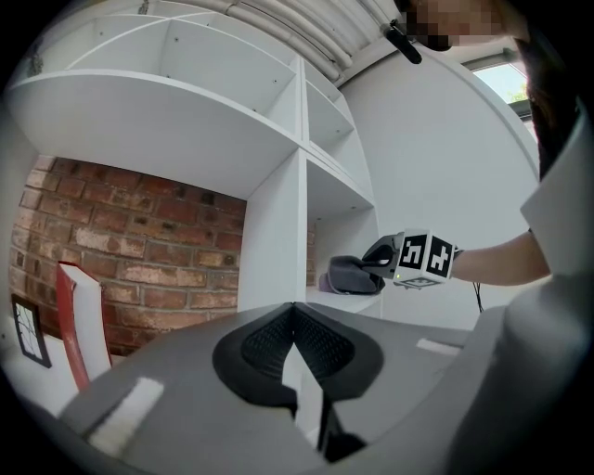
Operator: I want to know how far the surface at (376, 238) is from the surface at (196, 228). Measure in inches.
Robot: Roughly 19.3in
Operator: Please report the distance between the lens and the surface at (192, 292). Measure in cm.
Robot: Roughly 31.1cm
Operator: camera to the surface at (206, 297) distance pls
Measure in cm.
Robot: Roughly 33.2cm
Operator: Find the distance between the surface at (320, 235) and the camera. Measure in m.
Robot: Roughly 0.504m
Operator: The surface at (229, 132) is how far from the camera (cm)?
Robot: Roughly 16.7cm
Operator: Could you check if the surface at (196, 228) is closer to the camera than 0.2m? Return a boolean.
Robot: False
